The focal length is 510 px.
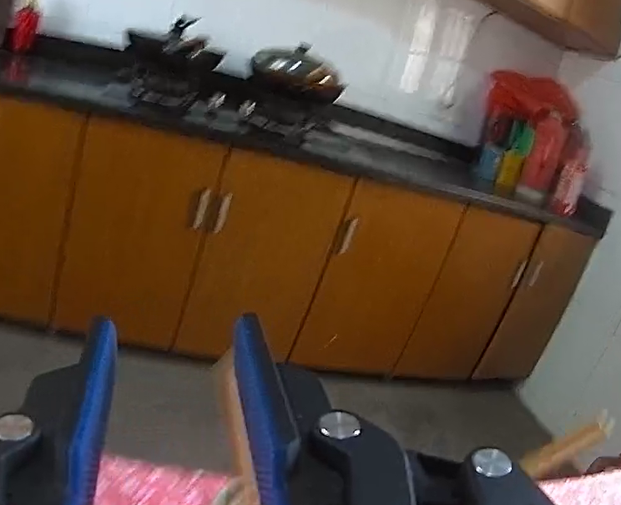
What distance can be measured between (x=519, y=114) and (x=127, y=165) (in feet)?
5.202

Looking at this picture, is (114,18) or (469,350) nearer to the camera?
(114,18)

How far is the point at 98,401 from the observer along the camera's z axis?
0.088 meters

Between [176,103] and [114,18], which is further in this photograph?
[114,18]

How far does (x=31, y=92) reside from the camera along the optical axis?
1080 mm

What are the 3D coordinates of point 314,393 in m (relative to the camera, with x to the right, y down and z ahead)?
(0.002, 0.027, 0.097)

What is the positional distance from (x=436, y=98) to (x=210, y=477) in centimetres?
191.8

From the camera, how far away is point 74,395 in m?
0.086

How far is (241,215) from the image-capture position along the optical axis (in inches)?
54.62

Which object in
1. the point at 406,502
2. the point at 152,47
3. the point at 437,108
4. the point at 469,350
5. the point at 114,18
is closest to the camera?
the point at 406,502

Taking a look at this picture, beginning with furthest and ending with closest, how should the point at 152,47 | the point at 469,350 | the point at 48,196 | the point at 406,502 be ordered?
the point at 469,350
the point at 152,47
the point at 48,196
the point at 406,502

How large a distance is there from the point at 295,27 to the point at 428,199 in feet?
2.616

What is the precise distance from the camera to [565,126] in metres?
1.858

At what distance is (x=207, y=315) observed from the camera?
1.500m

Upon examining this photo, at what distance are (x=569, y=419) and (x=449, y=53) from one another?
5.110 ft

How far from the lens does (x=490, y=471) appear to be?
3.09 inches

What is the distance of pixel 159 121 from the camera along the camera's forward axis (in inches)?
47.57

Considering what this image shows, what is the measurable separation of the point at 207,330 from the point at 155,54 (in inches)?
32.72

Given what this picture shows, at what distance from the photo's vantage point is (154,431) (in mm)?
1257

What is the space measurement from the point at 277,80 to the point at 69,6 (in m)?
0.788

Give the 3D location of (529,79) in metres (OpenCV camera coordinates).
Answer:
(0.997, -0.704, 2.016)

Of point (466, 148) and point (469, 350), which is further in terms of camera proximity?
point (466, 148)

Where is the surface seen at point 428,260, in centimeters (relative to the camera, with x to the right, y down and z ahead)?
(38.6, 3.1, 163.8)
